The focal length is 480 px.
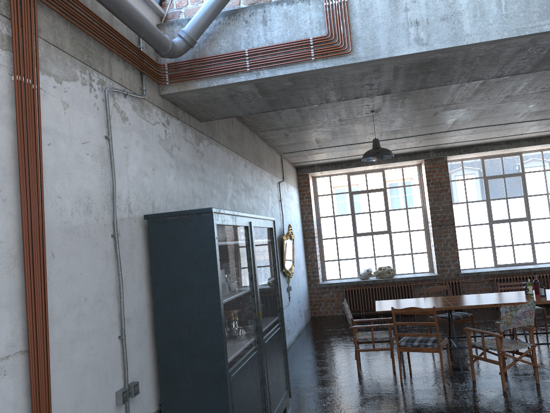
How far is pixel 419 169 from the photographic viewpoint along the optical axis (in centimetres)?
1262

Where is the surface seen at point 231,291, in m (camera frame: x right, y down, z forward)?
(-0.37, 0.71, 3.99)

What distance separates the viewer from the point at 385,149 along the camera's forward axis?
7.31 metres

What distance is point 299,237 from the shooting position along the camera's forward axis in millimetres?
11717

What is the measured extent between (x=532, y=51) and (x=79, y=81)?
3699mm

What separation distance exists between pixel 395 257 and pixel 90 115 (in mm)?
10644

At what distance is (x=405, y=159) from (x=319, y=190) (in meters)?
2.50

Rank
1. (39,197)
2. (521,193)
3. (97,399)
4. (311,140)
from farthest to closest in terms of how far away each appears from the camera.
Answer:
(521,193) > (311,140) > (97,399) > (39,197)

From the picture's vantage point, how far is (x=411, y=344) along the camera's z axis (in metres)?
6.22

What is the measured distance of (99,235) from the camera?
125 inches

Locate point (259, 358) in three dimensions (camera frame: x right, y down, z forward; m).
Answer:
(-0.15, 1.46, 4.59)

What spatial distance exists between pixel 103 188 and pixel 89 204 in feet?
0.73

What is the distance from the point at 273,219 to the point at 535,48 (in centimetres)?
324

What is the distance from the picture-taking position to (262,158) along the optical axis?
27.8 feet

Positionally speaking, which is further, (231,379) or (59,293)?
(231,379)

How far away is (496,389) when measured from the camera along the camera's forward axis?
5.69 metres

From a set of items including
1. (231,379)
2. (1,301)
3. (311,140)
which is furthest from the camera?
(311,140)

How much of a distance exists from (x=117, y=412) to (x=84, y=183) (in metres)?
1.52

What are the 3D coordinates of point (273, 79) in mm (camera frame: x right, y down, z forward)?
(-17, -1128, 4248)

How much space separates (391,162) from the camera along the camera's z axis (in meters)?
12.0

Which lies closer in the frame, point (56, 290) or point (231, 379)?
point (56, 290)

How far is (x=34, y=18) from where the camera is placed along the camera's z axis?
8.87 feet

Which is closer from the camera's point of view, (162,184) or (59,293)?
(59,293)
